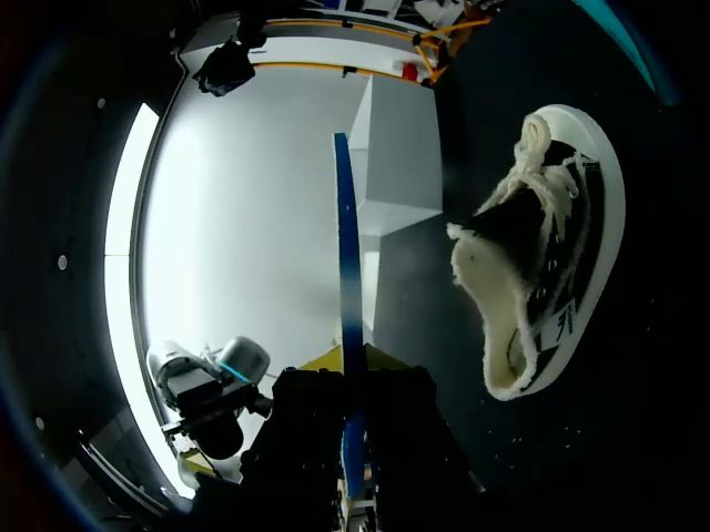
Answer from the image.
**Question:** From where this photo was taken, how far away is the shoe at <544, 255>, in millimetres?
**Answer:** It's 100 mm away.

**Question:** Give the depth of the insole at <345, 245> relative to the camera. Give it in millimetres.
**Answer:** The camera is 94 mm from the insole at <345, 245>.

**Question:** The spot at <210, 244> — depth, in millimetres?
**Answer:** It's roughly 1474 mm from the lens.

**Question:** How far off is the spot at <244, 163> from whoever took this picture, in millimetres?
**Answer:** I'd say 1500 mm.

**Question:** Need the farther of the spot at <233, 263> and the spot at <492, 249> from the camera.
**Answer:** That would be the spot at <233, 263>.

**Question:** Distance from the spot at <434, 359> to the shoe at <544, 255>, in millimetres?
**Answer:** About 322 mm, straight-line.

